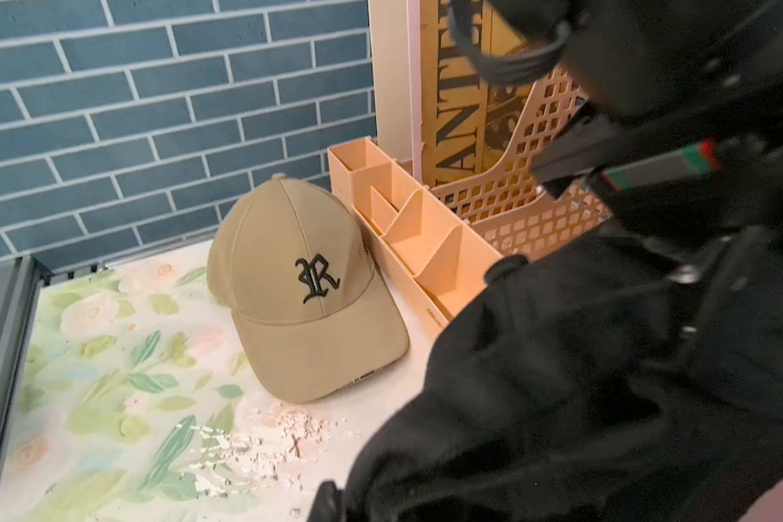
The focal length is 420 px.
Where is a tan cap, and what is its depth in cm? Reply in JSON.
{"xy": [292, 271], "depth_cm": 42.2}
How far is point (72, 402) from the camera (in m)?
0.41
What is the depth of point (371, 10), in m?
0.52
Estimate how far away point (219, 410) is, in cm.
39.8
